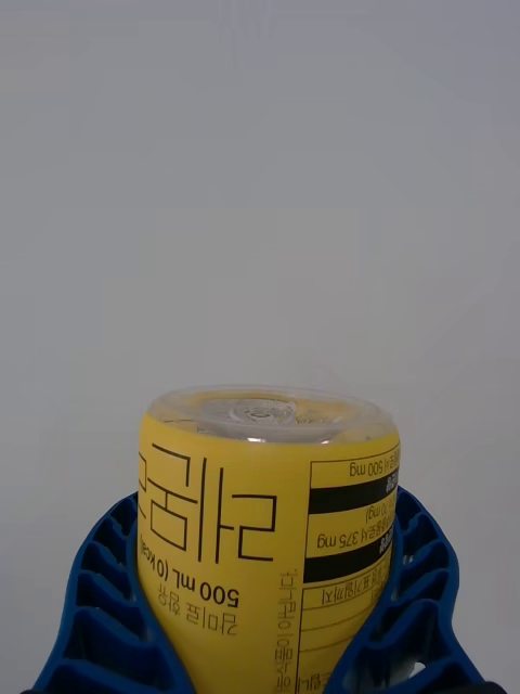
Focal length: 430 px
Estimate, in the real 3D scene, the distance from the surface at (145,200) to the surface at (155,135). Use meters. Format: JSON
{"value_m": 0.045}
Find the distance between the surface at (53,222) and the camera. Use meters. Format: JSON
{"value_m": 0.289}
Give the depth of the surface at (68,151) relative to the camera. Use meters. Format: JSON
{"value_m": 0.290}
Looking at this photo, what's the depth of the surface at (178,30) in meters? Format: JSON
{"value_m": 0.290}
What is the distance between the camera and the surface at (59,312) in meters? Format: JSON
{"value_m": 0.287}
